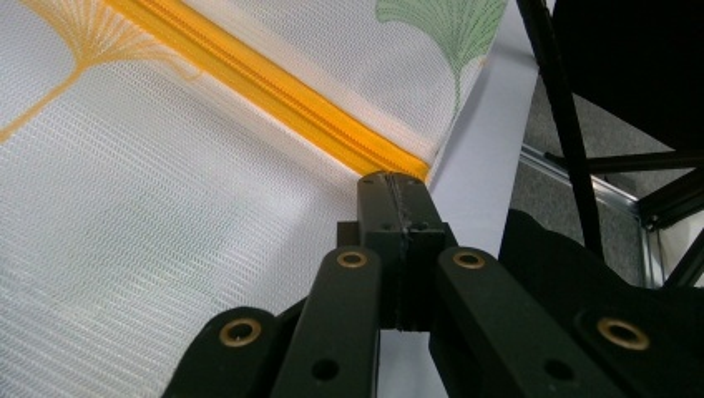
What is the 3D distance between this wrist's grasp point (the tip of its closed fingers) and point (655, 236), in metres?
1.298

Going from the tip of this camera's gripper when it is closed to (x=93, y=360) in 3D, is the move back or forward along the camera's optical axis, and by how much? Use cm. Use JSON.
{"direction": "back", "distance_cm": 3.3}

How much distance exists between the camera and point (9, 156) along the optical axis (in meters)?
0.093

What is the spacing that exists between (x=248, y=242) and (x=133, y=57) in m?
0.077

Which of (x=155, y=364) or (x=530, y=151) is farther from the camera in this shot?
(x=530, y=151)

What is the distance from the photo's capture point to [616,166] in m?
1.022

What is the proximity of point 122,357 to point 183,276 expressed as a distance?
2.1 cm

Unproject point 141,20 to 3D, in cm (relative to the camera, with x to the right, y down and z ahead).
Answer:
(-7.5, -6.4, 12.7)

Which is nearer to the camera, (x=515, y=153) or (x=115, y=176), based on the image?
(x=115, y=176)

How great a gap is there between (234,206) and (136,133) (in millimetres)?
37

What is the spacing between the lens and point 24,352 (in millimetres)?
75

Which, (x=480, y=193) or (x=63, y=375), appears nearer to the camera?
(x=63, y=375)

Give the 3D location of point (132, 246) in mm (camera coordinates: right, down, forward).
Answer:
(-57, 12, 92)

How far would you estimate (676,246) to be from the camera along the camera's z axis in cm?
101.7

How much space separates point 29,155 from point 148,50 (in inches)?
2.00

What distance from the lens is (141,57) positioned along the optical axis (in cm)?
12.1

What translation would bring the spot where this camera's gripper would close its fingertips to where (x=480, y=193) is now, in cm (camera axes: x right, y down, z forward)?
(3.8, -0.4, 2.2)

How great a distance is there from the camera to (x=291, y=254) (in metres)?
0.100

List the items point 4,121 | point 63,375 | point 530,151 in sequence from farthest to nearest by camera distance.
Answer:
point 530,151
point 4,121
point 63,375

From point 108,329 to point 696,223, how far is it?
55.60 inches

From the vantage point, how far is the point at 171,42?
0.417 feet

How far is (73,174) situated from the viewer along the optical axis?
0.314 ft

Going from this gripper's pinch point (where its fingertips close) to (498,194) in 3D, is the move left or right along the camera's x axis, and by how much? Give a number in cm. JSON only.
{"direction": "right", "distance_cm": 4.6}

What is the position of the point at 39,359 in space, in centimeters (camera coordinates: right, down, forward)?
(-6.6, 3.4, 7.6)

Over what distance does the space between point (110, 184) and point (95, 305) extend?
0.108ft

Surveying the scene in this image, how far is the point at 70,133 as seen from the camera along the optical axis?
0.101 metres

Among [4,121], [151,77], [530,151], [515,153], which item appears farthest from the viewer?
[530,151]
